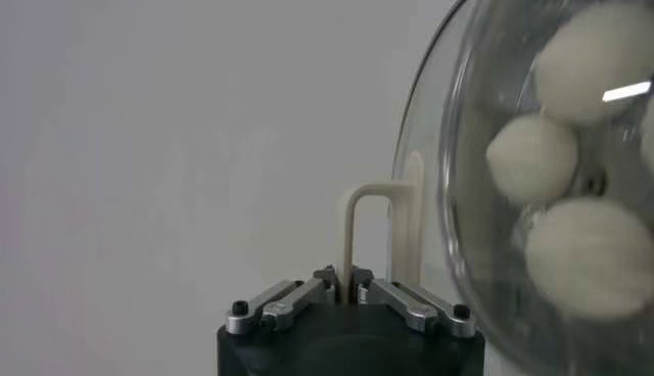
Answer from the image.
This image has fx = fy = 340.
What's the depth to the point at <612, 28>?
201 mm
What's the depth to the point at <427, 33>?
514 mm
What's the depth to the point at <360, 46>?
514 mm
